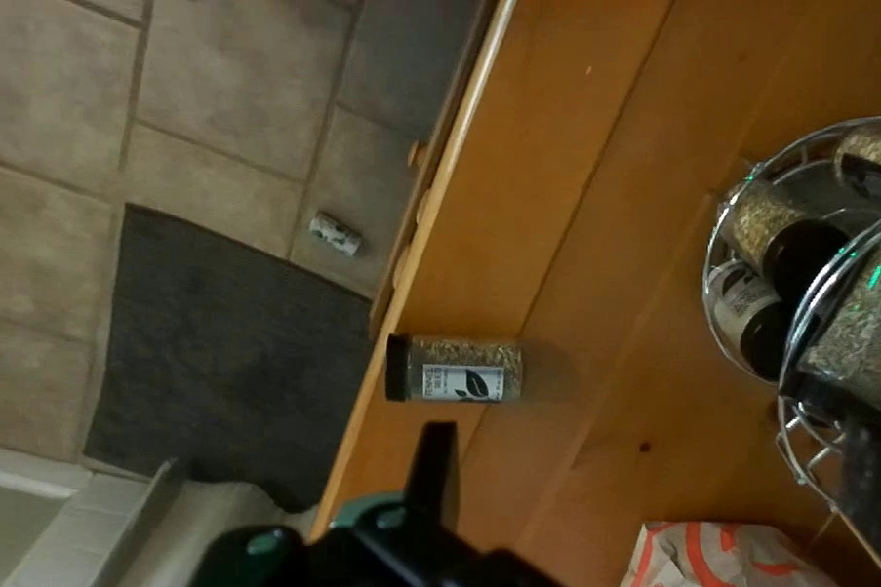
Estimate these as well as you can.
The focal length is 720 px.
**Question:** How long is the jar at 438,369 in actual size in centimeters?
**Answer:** 8.8

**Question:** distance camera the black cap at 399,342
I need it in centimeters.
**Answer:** 46.5

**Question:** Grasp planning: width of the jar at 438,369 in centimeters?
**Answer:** 4.1

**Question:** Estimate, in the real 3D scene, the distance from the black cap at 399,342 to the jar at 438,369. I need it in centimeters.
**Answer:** 3.2

